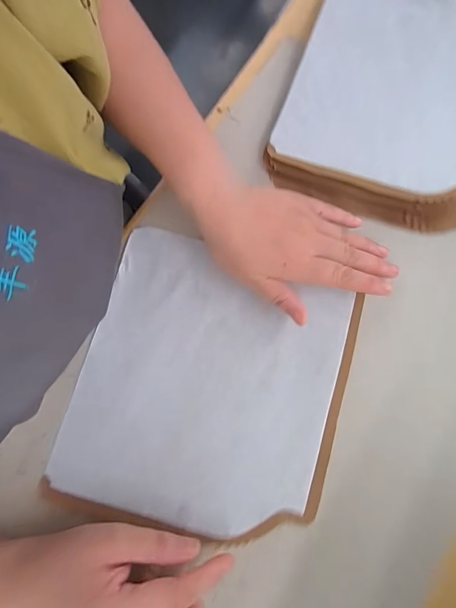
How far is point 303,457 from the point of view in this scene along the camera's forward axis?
287 millimetres

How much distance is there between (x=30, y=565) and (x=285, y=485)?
0.586 ft

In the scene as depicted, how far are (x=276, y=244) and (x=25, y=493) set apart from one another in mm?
281

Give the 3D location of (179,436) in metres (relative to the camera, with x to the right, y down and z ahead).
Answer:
(-0.038, 0.108, 0.302)

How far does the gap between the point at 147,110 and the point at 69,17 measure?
0.309 feet

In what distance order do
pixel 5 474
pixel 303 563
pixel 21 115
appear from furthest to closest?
pixel 5 474
pixel 303 563
pixel 21 115

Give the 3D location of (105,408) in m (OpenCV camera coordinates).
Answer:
(-0.101, 0.087, 0.311)

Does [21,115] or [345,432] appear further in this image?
[345,432]

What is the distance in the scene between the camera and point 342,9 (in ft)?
1.12

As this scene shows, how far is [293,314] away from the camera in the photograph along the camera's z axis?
0.938ft

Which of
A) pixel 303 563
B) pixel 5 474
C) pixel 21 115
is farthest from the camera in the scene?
pixel 5 474

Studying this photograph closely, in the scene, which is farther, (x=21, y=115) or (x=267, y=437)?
(x=267, y=437)

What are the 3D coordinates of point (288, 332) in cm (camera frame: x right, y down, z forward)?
(5.5, 2.4, 30.7)

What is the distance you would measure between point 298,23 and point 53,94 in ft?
0.99

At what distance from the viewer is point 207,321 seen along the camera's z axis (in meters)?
0.31

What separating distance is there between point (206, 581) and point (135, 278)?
0.768 feet

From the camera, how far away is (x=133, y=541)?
25.3 centimetres

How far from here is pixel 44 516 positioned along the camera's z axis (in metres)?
0.29

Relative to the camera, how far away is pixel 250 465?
29.1 centimetres

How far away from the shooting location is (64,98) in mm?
197

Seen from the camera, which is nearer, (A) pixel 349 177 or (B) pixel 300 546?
(B) pixel 300 546

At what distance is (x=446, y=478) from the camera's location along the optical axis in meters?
0.28
